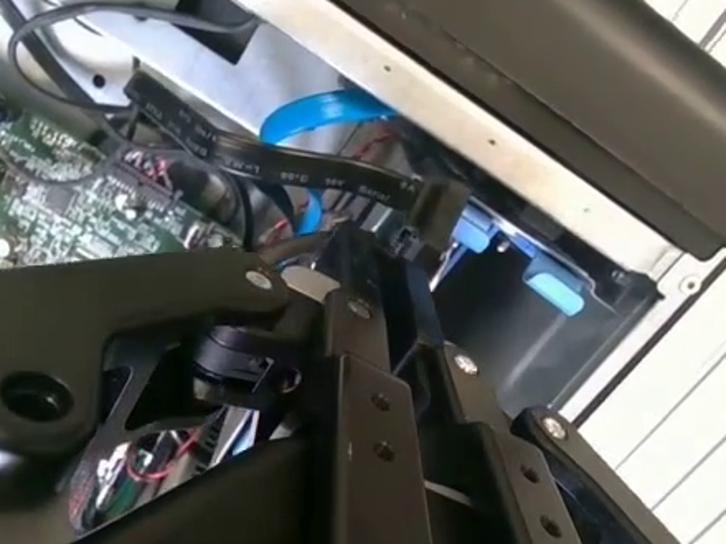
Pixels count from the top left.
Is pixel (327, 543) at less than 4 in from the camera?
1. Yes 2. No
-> 1. Yes
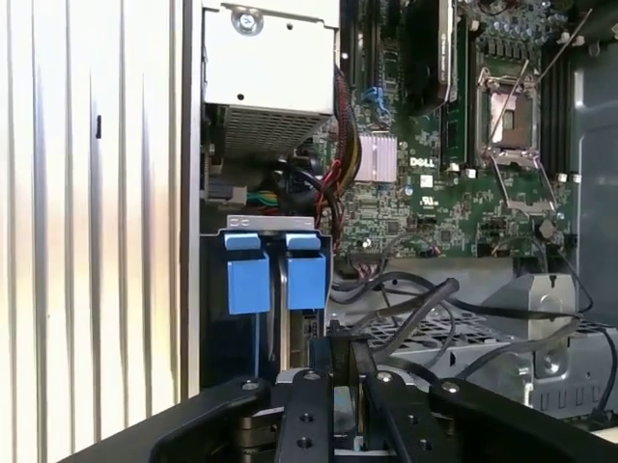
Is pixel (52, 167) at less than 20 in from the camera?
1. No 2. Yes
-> 2. Yes
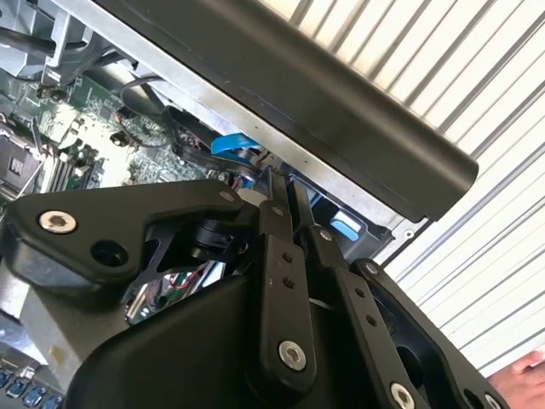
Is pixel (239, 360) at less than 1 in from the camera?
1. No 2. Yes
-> 1. No
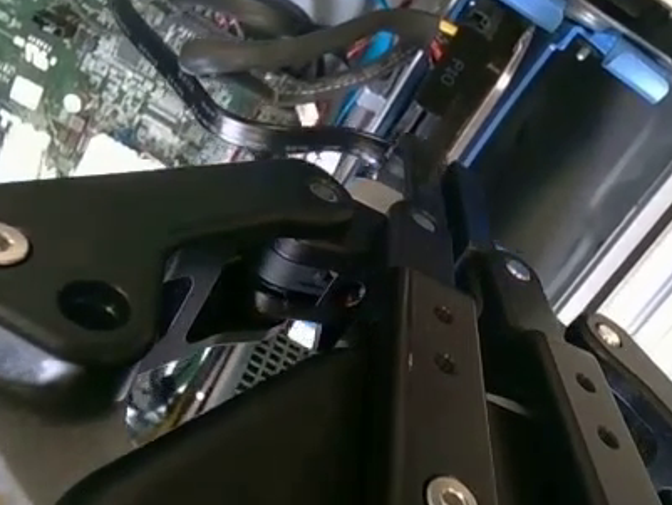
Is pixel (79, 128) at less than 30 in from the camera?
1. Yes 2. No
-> 1. Yes
